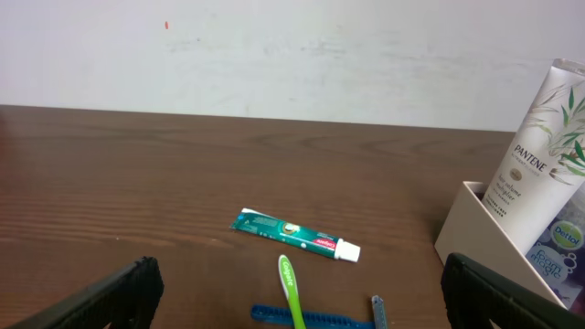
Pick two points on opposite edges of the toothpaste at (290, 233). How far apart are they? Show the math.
Real span ≈ 14.0 cm
Opposite edges: (238, 218), (359, 254)
Span in the image = √((359 - 238)² + (254 - 218)²) = 126 px
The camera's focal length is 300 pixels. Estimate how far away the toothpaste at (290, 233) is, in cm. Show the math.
Depth = focal length × real span / span in the image = 300 × 14.0 / 126 = 33.3 cm
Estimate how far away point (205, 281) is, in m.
0.279
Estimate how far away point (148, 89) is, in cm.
57.5
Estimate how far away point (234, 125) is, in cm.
57.2
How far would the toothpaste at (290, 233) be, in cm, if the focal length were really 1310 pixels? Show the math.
Depth = focal length × real span / span in the image = 1310 × 14.0 / 126 = 145.6 cm
